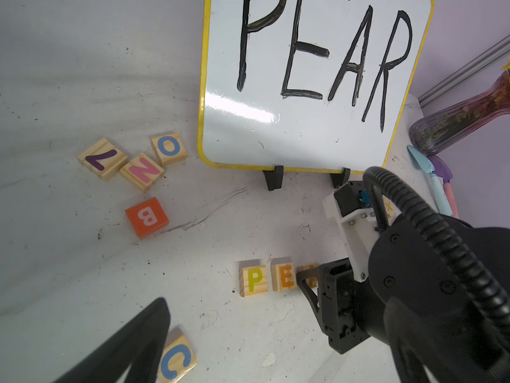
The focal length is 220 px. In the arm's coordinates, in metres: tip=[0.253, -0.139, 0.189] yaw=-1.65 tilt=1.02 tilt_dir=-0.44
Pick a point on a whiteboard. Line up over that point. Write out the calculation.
Whiteboard: pixel (269, 124)
Spot straight below the gripper: (199, 304)
Error right in the picture ≈ 0.043 m
Error up in the picture ≈ 0.198 m
Picture right, in the arm's axes = (cos(yaw), sin(yaw)) = (cos(-1.65), sin(-1.65)) = (-0.079, -0.997)
Picture up, in the arm's axes = (-sin(yaw), cos(yaw)) = (0.997, -0.079)
Move = error right × picture right + error up × picture up = 0.043 × (-0.079, -0.997) + 0.198 × (0.997, -0.079) = (0.194, -0.059) m
New position = tip + move = (0.253, -0.139) + (0.194, -0.059) = (0.447, -0.198) m
Distance to move = √(0.194² + (-0.059)²) = 0.203 m
Lined up to begin with (within 0.02 m)? 0.203 ≥ 0.02, so no
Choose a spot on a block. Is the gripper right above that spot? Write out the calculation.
Block: pixel (103, 158)
Spot straight below the gripper: (199, 304)
Error right in the picture ≈ -0.117 m
Error up in the picture ≈ 0.124 m
Picture right, in the arm's axes = (cos(yaw), sin(yaw)) = (cos(-1.65), sin(-1.65)) = (-0.079, -0.997)
Picture up, in the arm's axes = (-sin(yaw), cos(yaw)) = (0.997, -0.079)
Move = error right × picture right + error up × picture up = -0.117 × (-0.079, -0.997) + 0.124 × (0.997, -0.079) = (0.133, 0.107) m
New position = tip + move = (0.253, -0.139) + (0.133, 0.107) = (0.386, -0.032) m
Distance to move = √(0.133² + 0.107²) = 0.171 m
Lined up (within 0.02 m)? 0.171 ≥ 0.02, so no
